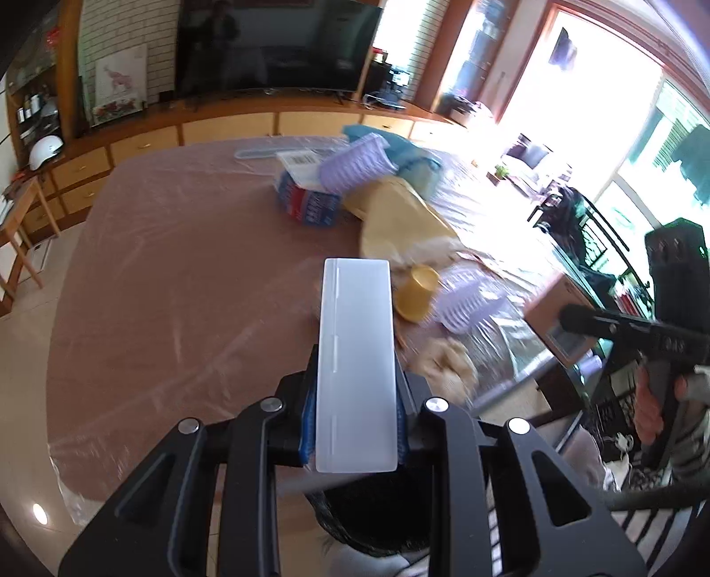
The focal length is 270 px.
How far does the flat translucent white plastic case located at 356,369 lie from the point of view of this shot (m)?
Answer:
0.089 metres
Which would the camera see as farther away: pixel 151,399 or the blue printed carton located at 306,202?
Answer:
the blue printed carton located at 306,202
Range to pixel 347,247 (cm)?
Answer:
27.1 centimetres
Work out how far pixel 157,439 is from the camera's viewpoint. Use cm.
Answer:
12.4 centimetres
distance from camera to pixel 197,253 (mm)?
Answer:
222 millimetres
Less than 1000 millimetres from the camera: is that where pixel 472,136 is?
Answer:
nope
